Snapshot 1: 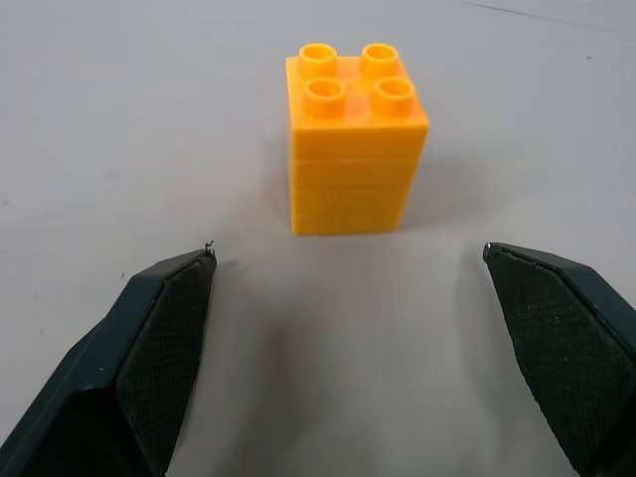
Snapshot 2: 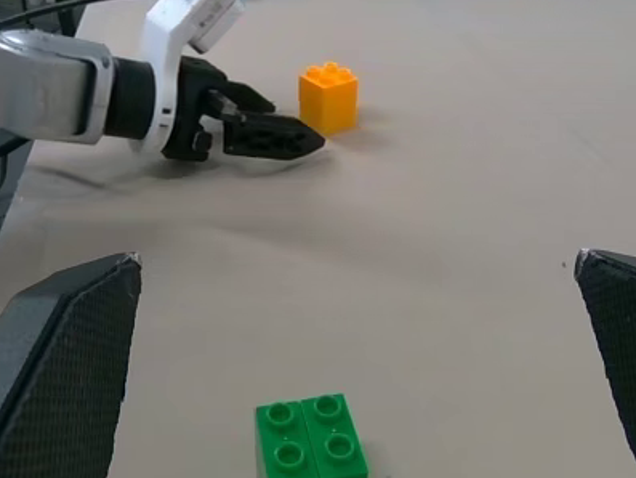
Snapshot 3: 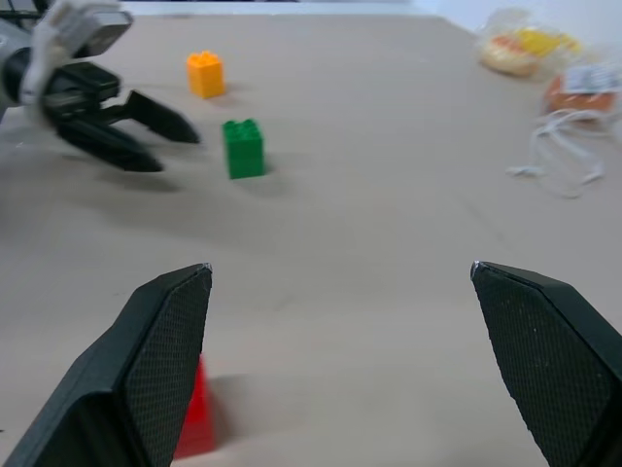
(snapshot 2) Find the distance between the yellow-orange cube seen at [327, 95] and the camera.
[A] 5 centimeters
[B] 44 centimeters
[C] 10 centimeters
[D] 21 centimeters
B
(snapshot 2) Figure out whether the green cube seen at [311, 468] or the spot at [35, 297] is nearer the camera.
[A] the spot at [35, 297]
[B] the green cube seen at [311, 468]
A
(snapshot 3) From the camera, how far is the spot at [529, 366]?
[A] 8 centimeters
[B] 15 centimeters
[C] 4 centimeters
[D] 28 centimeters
A
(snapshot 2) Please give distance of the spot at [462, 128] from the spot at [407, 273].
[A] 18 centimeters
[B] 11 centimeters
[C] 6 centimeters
A
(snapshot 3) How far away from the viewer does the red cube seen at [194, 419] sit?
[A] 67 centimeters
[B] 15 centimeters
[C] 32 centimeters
B
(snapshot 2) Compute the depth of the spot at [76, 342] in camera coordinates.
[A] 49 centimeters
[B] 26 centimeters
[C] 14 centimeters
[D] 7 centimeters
D
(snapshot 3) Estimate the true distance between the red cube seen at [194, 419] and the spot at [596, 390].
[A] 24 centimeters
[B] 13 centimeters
B
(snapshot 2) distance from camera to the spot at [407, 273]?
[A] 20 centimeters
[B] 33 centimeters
B
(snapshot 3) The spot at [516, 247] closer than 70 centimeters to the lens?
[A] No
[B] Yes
B
